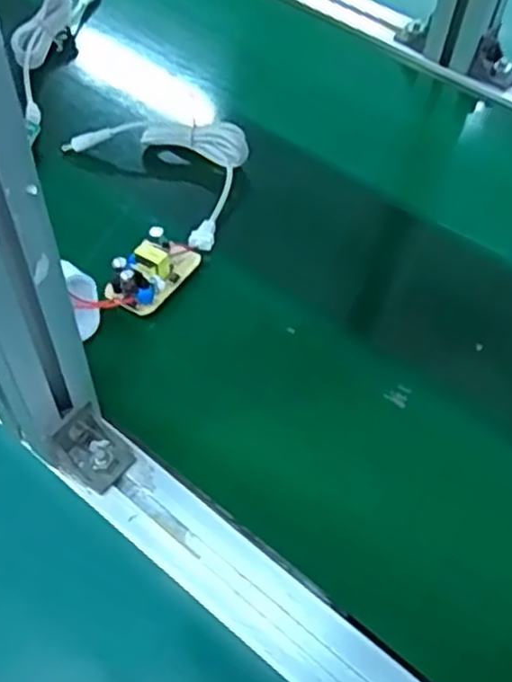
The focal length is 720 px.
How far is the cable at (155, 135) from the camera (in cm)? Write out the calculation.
Edge pixels: (61, 150), (249, 150)
Physical size ≈ 13.2 cm
Size in pixels = 249 - 61 = 188 px
Distance = focal length · physical size / size in pixels = 720 · 13.2 / 188 = 50.6 cm
